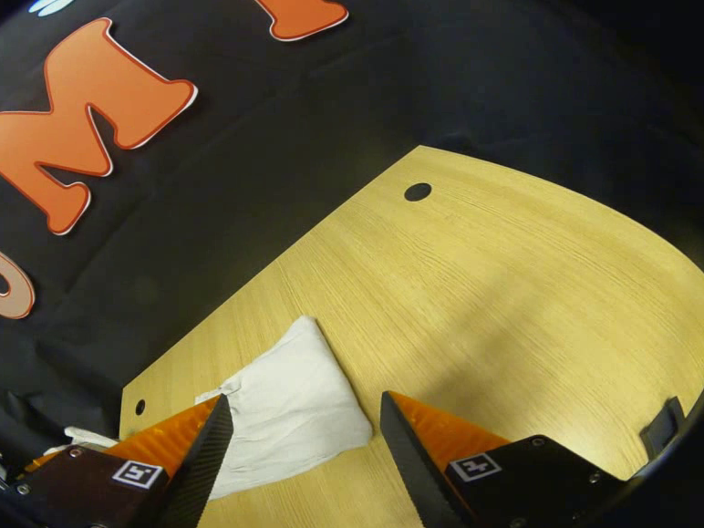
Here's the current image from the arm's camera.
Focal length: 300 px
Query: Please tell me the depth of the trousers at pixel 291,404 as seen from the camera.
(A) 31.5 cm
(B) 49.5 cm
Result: (A) 31.5 cm
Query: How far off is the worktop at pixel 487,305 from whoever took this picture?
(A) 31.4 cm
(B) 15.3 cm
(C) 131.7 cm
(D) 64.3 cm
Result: (A) 31.4 cm
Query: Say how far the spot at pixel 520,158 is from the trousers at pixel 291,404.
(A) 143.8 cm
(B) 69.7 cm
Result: (B) 69.7 cm
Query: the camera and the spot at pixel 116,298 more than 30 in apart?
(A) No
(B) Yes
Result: (A) No
